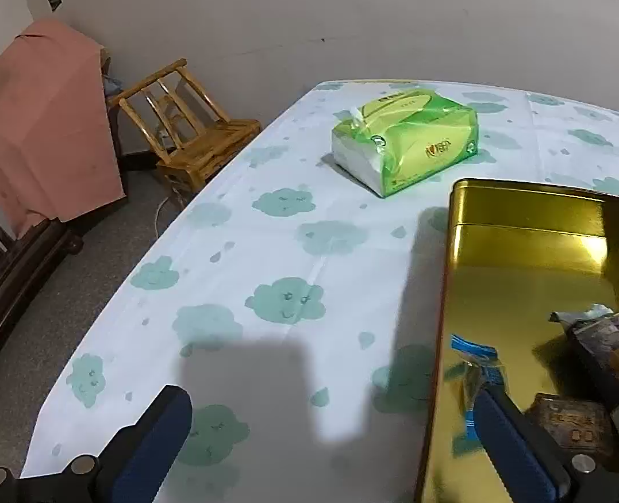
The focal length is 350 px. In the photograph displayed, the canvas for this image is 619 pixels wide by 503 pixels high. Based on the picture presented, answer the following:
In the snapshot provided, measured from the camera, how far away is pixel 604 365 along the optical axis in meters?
0.14

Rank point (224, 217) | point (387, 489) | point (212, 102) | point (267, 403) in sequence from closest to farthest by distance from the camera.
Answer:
point (387, 489) → point (267, 403) → point (224, 217) → point (212, 102)

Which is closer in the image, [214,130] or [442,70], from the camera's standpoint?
[442,70]

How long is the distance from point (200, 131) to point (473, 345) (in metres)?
1.56

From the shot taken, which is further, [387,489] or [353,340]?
[353,340]

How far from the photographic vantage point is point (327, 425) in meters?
0.19

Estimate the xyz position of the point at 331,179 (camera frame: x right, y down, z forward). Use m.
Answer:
(0.023, -0.077, 0.375)

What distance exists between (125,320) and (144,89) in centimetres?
138.9

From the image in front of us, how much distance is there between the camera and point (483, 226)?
0.872ft

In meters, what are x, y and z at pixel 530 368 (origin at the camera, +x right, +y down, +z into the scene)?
(0.139, 0.071, 0.182)

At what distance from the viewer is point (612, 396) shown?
0.13 metres

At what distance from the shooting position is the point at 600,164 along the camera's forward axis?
11.88 inches

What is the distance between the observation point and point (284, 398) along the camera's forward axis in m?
0.21

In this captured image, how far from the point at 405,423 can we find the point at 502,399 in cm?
11.3

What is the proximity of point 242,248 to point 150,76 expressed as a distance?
4.552 feet

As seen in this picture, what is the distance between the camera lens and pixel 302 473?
175 millimetres

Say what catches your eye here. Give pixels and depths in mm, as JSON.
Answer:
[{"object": "brown packet", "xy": [567, 425], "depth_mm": 130}, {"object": "gold tin tray", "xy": [524, 226], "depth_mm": 254}, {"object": "wooden chair", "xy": [188, 129], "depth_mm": 1546}, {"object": "green tissue pack", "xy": [406, 137], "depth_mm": 316}, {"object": "blue-wrapped candy", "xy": [475, 358], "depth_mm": 178}]

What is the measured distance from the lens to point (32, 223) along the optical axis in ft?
5.14
